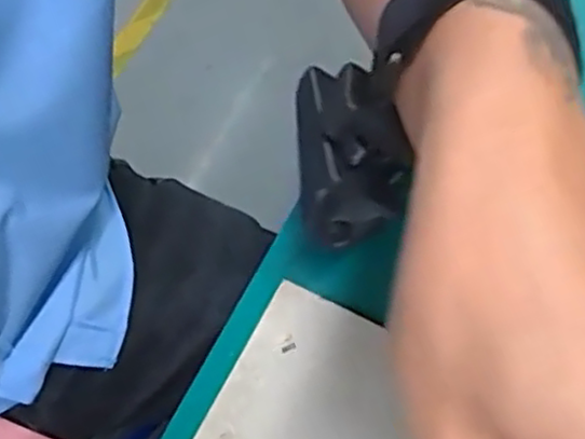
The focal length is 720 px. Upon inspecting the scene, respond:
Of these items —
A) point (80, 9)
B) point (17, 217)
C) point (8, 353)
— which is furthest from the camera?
point (8, 353)

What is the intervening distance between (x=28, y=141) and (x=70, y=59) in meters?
0.048

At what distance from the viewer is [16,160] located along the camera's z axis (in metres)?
0.350

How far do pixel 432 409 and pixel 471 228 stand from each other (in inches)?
1.69

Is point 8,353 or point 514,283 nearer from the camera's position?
point 514,283

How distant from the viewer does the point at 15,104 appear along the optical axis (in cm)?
32.9

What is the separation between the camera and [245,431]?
0.257 m

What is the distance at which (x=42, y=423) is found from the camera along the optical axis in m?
0.441

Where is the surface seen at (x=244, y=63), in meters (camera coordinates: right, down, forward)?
(-0.082, -0.247, 1.216)

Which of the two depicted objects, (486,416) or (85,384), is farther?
(85,384)

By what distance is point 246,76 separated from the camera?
48.00 inches

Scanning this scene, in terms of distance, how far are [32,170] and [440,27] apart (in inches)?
8.75

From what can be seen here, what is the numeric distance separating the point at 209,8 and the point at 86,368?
880 mm

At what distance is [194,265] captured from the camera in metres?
0.489

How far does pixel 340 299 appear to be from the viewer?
0.924 ft

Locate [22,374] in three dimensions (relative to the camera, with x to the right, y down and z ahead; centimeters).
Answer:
(-16.4, 9.3, 41.3)

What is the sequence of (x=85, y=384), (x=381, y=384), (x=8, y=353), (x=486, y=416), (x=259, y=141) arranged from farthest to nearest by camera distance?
(x=259, y=141) > (x=85, y=384) > (x=8, y=353) > (x=381, y=384) > (x=486, y=416)

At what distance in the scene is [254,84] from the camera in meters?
1.213

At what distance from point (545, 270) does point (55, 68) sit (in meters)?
0.244

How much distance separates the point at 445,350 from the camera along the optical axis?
0.536 ft

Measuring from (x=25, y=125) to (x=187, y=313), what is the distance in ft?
0.614

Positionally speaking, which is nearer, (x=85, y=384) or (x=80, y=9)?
(x=80, y=9)

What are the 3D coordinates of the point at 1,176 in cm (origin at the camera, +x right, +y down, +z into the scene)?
(-14.4, -2.1, 35.0)
